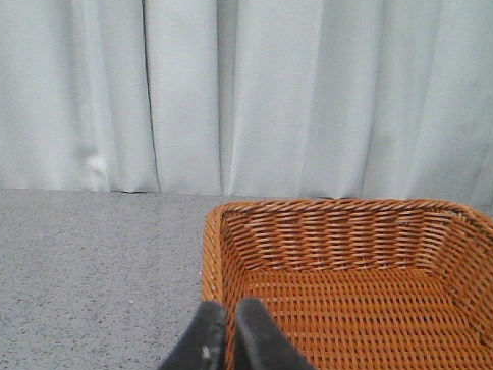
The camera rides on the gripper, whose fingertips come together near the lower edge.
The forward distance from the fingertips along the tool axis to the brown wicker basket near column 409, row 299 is 26.8 cm.
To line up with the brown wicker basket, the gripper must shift right.
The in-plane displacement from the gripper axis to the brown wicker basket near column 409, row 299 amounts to 15.4 cm right and 13.8 cm down.
